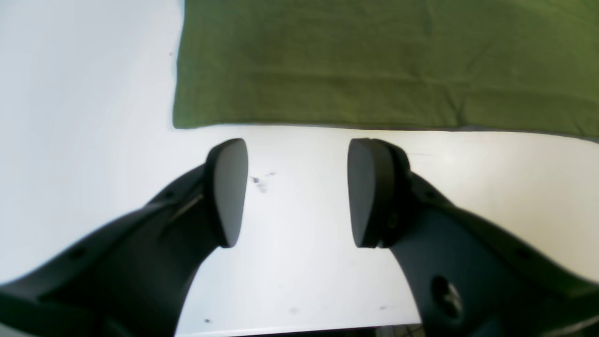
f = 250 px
depth check: the spot at (x=504, y=66) vs the spot at (x=79, y=97), which is farther
Answer:
the spot at (x=504, y=66)
How far away from the viewer does the spot at (x=452, y=128) sit?
Answer:
7.8 in
Is it more than 5.5 in from the camera to the spot at (x=390, y=160)?
Answer:
no
Taking depth into account, what's the distance between the spot at (x=504, y=66) and the spot at (x=390, y=160)?
Answer:
8.3 in
For this image, determine the depth of the spot at (x=542, y=208).
Answer:
7.4 in
Tell me how far into the scene the spot at (x=375, y=52) sits, measured from the camera.
Answer:
8.2 in
So how far away from us is the spot at (x=246, y=84) in this picture?
Answer:
7.6 in
